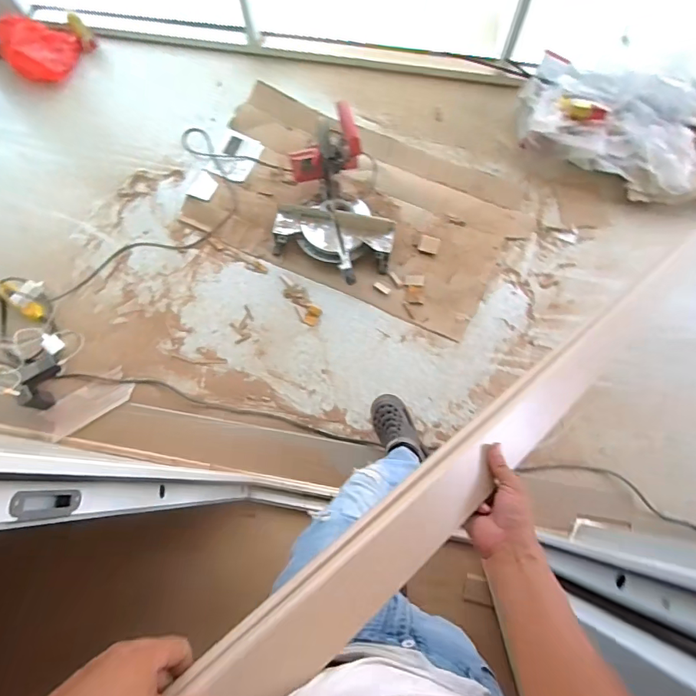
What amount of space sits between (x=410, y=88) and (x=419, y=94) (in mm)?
44

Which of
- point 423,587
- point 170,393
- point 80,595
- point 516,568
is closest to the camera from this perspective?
point 516,568

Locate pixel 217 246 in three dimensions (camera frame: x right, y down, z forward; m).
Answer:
(-0.469, -0.363, 1.617)

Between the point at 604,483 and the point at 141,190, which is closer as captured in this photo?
the point at 604,483

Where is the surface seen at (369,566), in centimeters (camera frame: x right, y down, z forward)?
(2.3, 23.0, 47.5)

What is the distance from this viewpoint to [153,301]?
1.577 meters

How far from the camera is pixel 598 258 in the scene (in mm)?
1602

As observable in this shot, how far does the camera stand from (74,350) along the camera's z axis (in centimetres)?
154.2

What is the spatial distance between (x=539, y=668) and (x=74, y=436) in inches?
59.92

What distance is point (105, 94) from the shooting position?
1675 millimetres

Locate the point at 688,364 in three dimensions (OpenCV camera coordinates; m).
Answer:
(1.057, 0.052, 1.401)

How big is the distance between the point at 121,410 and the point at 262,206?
33.72 inches

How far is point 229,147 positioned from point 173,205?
29.9 centimetres

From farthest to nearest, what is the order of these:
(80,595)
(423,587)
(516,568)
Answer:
(423,587) → (80,595) → (516,568)

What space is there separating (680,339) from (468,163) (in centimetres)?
91.0

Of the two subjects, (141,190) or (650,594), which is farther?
(141,190)

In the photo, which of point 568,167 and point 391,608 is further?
point 568,167

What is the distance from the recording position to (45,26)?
163.9 centimetres

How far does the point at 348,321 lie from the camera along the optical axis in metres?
1.549

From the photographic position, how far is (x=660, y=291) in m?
1.388

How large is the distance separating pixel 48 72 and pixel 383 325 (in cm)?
151.5

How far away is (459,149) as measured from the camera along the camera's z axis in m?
1.649

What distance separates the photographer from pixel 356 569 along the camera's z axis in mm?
469
